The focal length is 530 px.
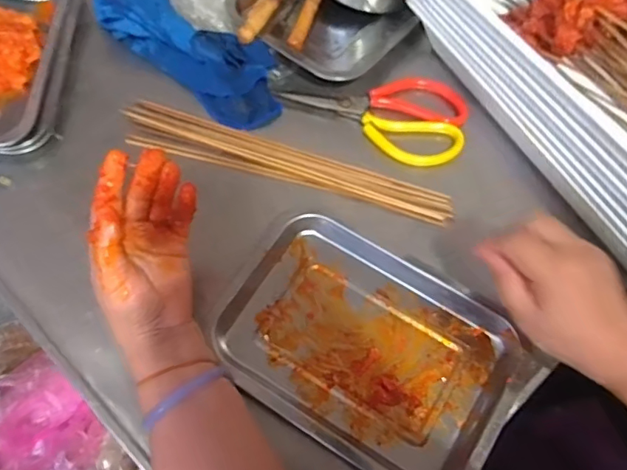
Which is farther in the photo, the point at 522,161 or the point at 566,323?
the point at 522,161

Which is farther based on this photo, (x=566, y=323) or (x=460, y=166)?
(x=460, y=166)

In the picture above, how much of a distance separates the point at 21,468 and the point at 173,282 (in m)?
0.476

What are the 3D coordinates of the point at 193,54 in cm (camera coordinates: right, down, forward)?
(-12.7, -18.8, 57.1)

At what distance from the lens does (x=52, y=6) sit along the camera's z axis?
2.065ft

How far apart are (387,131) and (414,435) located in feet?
1.021

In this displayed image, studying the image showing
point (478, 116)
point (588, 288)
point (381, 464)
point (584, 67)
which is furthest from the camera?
point (478, 116)

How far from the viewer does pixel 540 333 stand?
39.6 centimetres

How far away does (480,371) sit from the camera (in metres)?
0.467

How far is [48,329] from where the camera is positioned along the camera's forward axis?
0.459m

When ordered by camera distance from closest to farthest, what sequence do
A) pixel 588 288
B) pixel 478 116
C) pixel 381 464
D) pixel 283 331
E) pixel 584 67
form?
pixel 588 288 < pixel 381 464 < pixel 283 331 < pixel 584 67 < pixel 478 116

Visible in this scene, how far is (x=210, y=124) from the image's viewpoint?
22.32 inches

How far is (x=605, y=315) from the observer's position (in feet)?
1.245

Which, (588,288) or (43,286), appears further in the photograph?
(43,286)

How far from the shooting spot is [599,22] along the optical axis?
20.40 inches

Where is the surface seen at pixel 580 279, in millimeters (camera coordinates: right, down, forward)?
(184, 32, 380)

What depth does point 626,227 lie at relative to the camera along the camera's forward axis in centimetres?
45.9

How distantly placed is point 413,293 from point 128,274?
25.8 centimetres

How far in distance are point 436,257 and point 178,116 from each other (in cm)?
30.3

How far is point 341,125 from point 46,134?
314 mm

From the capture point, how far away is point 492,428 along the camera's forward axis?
42.6 centimetres

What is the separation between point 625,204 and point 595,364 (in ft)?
0.479

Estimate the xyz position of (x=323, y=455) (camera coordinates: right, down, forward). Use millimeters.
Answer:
(8, 192, 445)
